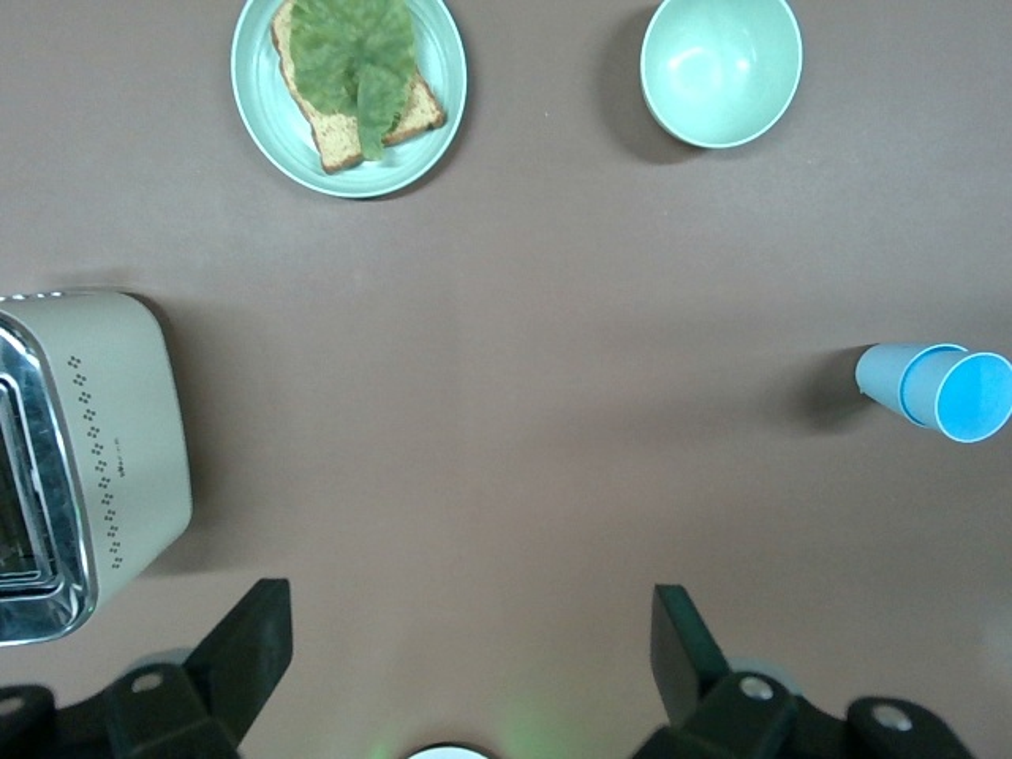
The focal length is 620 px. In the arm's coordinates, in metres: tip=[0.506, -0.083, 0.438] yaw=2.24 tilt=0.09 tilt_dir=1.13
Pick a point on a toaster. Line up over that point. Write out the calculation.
Toaster: pixel (97, 498)
Where the gripper would land: (482, 374)
Offset right in the picture: about -0.287 m
Offset up in the picture: about -0.063 m
Picture right, in the arm's axes = (cos(yaw), sin(yaw)) = (cos(2.24), sin(2.24)) = (-0.620, 0.784)
Picture up, in the arm's axes = (-sin(yaw), cos(yaw)) = (-0.784, -0.620)
Move = offset right * picture right + offset up * picture up = -0.287 * (-0.620, 0.784) + (-0.063) * (-0.784, -0.620) = (0.227, -0.186) m
New position = tip + move = (0.506, -0.083) + (0.227, -0.186) = (0.733, -0.269) m
Distance to move = sqrt(0.227^2 + (-0.186)^2) = 0.293 m
Lined up before moving (within 0.02 m)? 0.293 >= 0.02, so no
